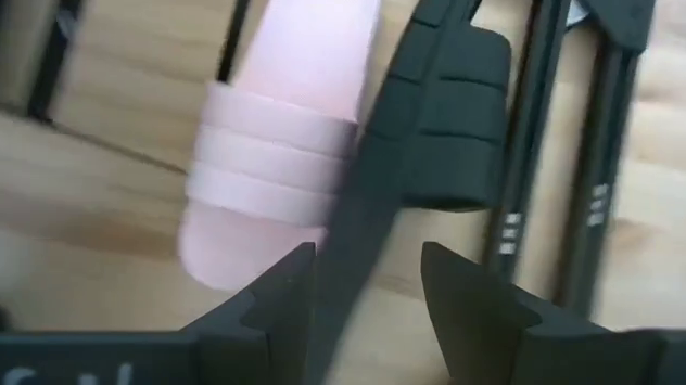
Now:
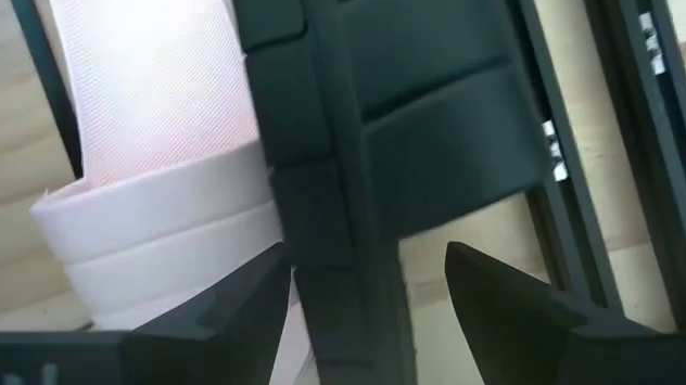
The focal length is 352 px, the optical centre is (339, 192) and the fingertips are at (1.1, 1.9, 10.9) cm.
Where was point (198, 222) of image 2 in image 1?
[286, 143]
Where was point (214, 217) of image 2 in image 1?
[296, 145]
